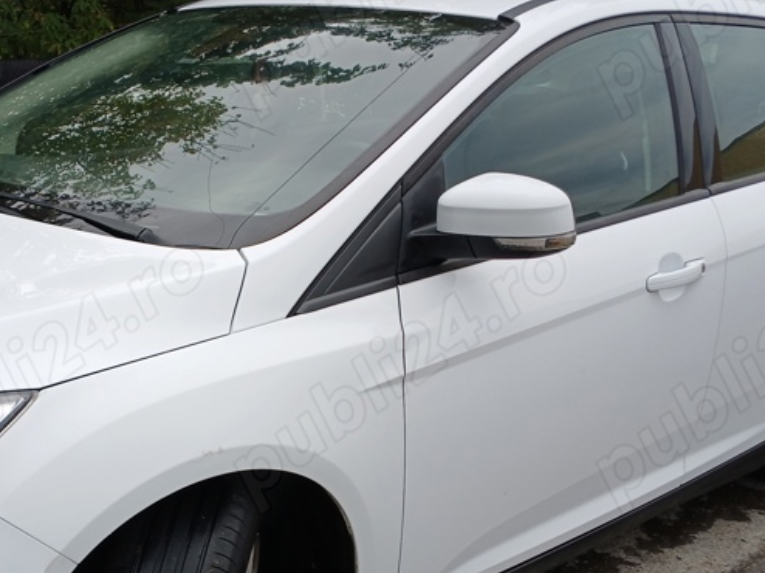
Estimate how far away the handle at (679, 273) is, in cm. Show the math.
Edges: (646, 288), (706, 267)
Real span ≈ 13.9 cm
Apparent span = √((706 − 646)² + (288 − 267)²) = 64 px
Focal length ≈ 1160 px
Distance = focal length × real span ÷ apparent span = 1160 × 13.9 ÷ 64 = 251.9 cm
